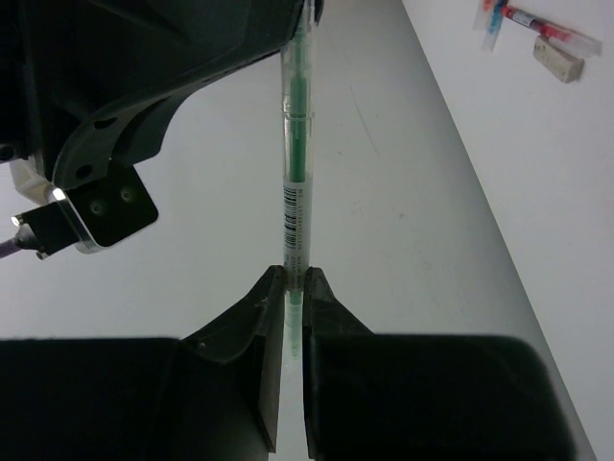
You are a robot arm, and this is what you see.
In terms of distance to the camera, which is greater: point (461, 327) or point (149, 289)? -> point (149, 289)
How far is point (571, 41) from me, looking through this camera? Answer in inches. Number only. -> 12.3
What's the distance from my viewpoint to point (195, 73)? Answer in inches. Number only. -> 4.3
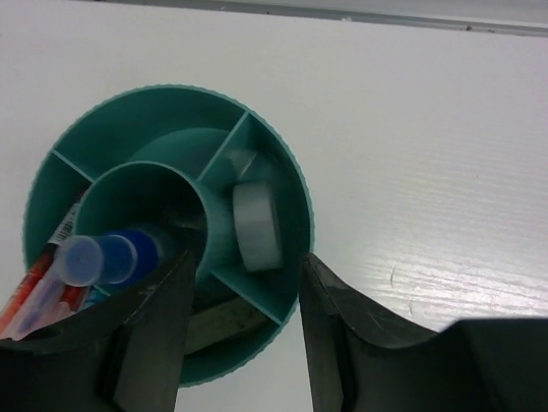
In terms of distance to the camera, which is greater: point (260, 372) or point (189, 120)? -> point (260, 372)
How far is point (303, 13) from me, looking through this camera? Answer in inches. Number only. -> 12.3
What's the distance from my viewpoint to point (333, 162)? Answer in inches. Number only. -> 11.0
